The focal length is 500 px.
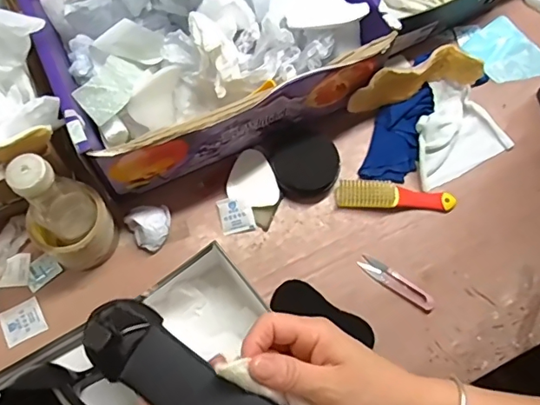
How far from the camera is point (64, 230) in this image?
577 mm

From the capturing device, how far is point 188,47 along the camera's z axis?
0.628 m

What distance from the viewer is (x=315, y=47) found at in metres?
0.640

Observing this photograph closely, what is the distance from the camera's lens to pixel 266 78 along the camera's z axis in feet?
2.070

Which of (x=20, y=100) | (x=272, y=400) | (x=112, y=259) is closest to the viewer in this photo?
(x=272, y=400)

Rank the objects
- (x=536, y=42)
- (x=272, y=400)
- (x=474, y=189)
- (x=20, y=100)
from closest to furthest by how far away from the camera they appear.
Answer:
(x=272, y=400) < (x=20, y=100) < (x=474, y=189) < (x=536, y=42)

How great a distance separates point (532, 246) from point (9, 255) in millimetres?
680

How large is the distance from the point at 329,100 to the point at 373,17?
115 mm

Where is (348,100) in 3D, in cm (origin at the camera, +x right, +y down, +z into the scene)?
(10.8, -14.0, 68.5)

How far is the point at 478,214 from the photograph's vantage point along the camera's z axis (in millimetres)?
685

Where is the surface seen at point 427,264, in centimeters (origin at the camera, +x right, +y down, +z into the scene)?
(20.4, 8.0, 65.2)

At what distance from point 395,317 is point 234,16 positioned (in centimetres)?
42.3

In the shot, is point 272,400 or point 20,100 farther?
point 20,100

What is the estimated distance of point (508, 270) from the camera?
0.653 meters

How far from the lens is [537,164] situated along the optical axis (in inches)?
27.81

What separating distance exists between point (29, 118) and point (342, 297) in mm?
422

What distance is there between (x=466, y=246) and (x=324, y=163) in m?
0.217

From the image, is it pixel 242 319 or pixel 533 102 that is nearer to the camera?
pixel 242 319

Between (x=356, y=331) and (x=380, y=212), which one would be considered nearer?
(x=356, y=331)

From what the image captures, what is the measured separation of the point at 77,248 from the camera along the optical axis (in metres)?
0.556

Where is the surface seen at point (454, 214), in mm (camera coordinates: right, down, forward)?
(249, 16, 679)

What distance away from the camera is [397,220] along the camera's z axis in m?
0.670

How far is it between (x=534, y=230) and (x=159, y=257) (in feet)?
1.640
